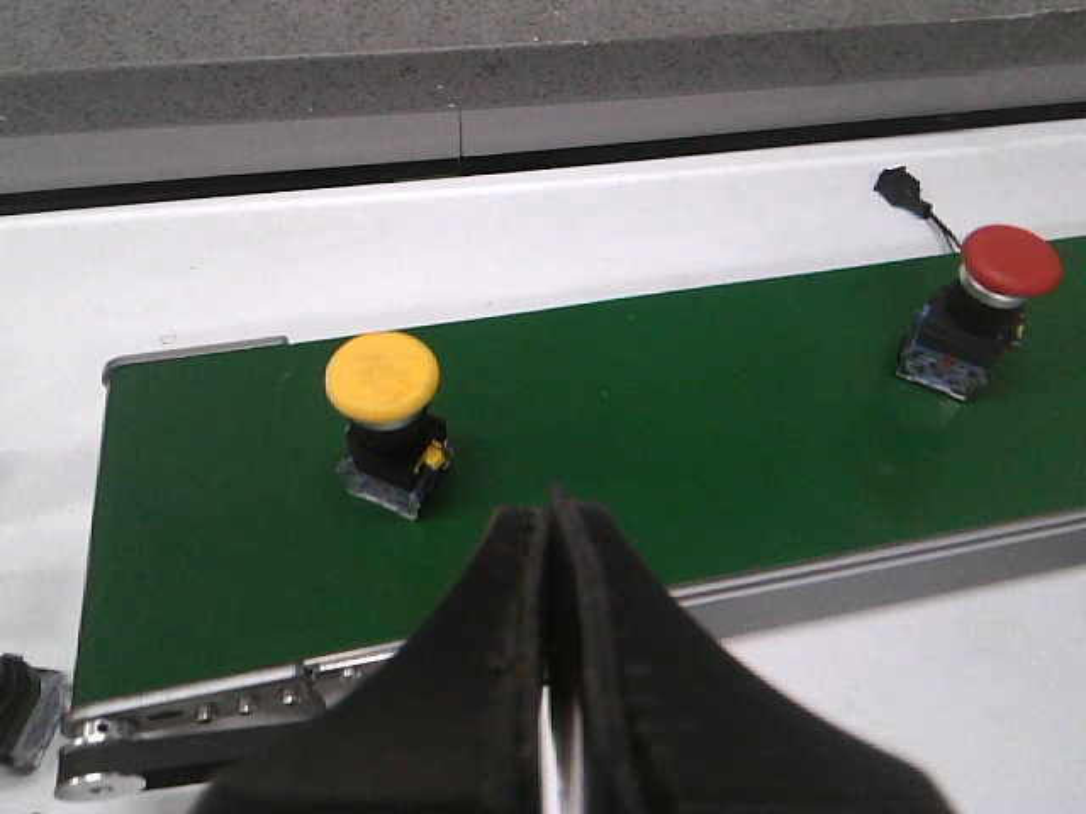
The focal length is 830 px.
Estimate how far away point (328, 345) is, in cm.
37.8
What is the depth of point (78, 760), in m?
0.268
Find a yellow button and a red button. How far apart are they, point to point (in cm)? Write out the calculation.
Yellow button: pixel (382, 377), depth ≈ 27.7 cm
Red button: pixel (1012, 262), depth ≈ 33.9 cm
Gap in the image plane ≈ 24.7 cm
Depth gap = 33.9 − 27.7 = 6.2 cm
Distance = √(gap in the image plane² + depth gap²) = √(24.7² + 6.2²) = 25.5 cm
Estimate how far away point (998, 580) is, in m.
0.396
